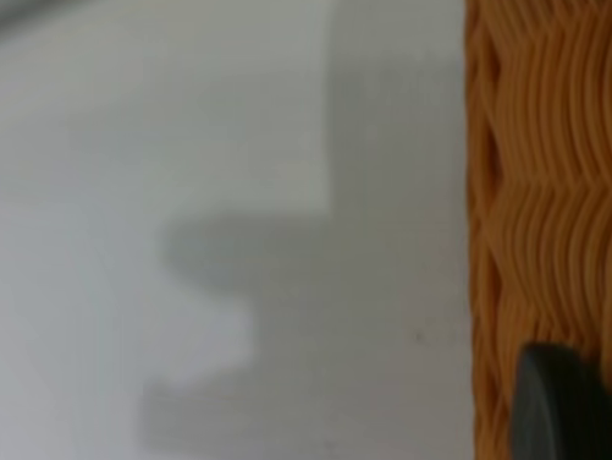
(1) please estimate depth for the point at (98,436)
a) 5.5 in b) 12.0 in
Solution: b
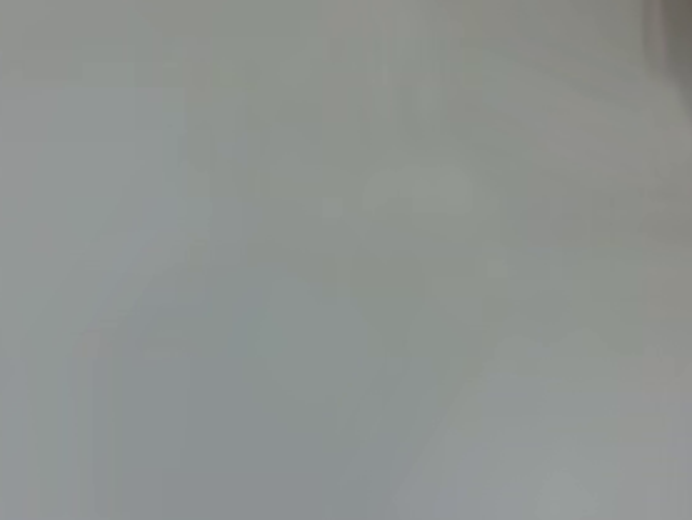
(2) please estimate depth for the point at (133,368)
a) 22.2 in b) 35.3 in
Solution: a
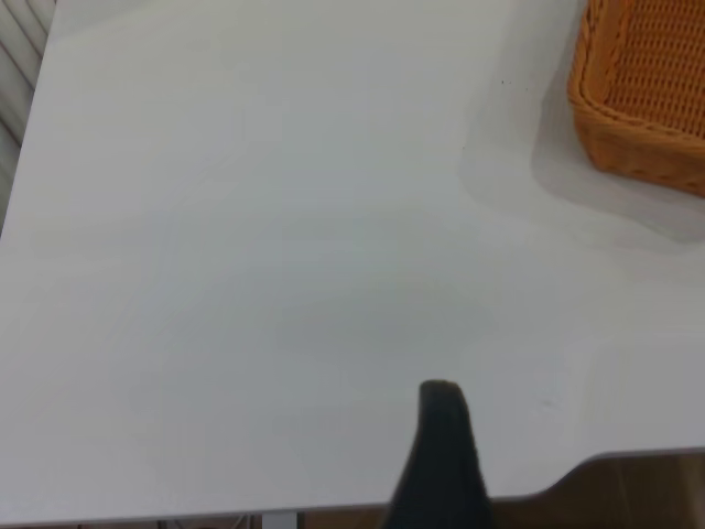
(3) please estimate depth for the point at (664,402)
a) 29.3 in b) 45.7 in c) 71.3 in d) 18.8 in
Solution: d
